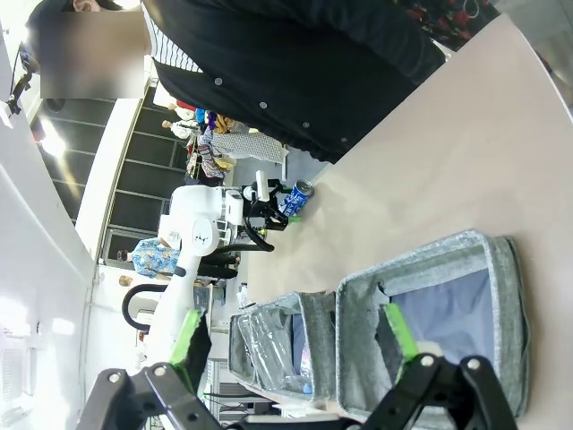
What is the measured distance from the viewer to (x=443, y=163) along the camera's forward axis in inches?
17.70

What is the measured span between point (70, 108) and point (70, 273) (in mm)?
3194

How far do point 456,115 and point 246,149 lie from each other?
256.6 centimetres

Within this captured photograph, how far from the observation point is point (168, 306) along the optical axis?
2.248 ft

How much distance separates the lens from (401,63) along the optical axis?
512 mm

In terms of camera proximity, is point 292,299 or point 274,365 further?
point 274,365

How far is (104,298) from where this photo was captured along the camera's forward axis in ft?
16.553

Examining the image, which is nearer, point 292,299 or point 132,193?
point 292,299

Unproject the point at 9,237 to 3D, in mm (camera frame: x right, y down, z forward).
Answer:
(-2377, 148, 2034)

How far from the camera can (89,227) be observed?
16.545 ft

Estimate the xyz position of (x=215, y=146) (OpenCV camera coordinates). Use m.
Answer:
(-0.628, -0.649, 2.732)

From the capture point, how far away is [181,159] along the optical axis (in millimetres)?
6490

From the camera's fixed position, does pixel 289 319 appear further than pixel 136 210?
No

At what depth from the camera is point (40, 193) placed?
2647 millimetres

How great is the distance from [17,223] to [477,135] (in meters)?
3.222

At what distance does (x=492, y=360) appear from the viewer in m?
0.304

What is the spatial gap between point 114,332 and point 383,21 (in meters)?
5.881

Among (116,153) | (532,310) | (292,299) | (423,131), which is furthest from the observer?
(116,153)

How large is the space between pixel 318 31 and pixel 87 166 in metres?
5.889

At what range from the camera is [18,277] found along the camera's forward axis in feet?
7.268

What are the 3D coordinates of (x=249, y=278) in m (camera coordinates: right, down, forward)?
(-0.150, 0.230, 1.266)

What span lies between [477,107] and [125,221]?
636.5cm

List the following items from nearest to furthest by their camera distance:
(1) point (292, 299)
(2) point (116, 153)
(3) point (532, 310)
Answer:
(3) point (532, 310) → (1) point (292, 299) → (2) point (116, 153)
